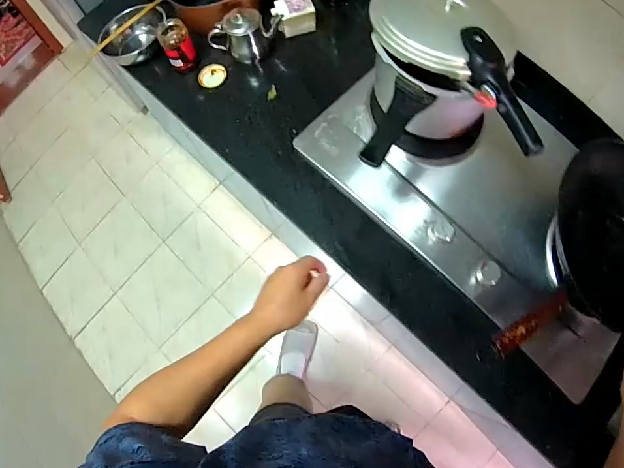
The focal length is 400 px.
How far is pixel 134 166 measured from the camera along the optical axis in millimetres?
1607

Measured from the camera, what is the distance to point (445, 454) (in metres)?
1.18

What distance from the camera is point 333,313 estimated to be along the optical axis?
134.7 centimetres

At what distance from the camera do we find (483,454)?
1.12m

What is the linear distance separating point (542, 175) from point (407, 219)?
0.897ft

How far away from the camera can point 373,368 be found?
4.282 feet

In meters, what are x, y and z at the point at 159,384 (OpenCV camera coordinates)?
(-0.165, 0.168, 0.398)

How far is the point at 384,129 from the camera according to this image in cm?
52.4

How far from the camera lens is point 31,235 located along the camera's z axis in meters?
1.56

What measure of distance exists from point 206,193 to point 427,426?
1.21m

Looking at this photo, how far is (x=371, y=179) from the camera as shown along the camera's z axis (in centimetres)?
74.1

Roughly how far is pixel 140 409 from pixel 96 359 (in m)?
1.26

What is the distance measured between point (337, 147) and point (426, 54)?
263 mm

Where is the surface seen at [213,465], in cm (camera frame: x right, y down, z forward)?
(-6.5, 16.1, 23.8)

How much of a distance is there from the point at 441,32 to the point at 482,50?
2.61 inches

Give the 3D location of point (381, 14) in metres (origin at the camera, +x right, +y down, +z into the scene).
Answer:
(0.114, -0.339, 0.550)

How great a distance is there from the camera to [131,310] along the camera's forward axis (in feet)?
4.68

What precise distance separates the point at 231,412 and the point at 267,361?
0.810 feet
